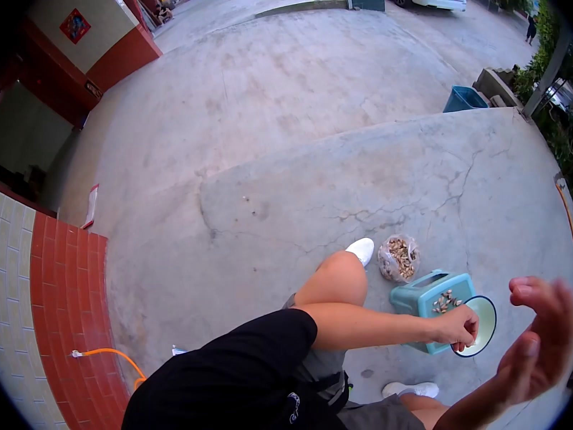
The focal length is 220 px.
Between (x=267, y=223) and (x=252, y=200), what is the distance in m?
0.155

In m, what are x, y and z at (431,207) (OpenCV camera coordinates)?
(0.686, -0.037, 0.882)

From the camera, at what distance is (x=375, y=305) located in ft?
2.584

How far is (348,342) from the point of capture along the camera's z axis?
0.324m

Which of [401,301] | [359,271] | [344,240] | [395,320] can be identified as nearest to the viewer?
[395,320]

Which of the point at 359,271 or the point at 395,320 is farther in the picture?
the point at 359,271

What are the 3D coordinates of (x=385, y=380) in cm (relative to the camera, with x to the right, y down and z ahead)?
(42.8, 72.5, 69.1)

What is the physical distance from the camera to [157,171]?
1.583 metres

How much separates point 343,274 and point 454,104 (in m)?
1.774

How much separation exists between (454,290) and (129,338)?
69.18 inches

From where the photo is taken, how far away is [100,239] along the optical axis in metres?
1.274

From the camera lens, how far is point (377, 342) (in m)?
0.309

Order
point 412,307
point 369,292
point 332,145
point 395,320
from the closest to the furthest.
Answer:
point 395,320 → point 412,307 → point 369,292 → point 332,145

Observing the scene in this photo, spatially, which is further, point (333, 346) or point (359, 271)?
point (359, 271)

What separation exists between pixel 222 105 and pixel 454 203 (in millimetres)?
1994

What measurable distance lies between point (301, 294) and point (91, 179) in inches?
110.25

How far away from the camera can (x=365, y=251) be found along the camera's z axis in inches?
33.54

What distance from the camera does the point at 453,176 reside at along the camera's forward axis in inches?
35.90

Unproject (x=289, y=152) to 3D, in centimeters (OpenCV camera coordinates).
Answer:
(1.6, -33.6, 116.5)

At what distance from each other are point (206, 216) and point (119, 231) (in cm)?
92.3

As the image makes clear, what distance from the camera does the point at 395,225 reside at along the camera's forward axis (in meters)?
0.898

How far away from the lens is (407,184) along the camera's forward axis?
37.48 inches

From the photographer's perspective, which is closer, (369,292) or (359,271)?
(359,271)
